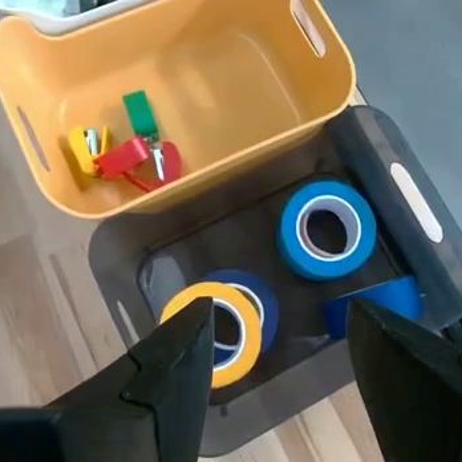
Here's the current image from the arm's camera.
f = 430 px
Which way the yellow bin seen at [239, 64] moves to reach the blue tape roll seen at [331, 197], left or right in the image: right.
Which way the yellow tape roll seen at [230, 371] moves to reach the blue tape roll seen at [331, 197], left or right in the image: right.
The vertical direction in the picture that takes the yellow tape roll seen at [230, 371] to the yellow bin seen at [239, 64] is up.
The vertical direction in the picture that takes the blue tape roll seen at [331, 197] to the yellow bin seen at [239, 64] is up.
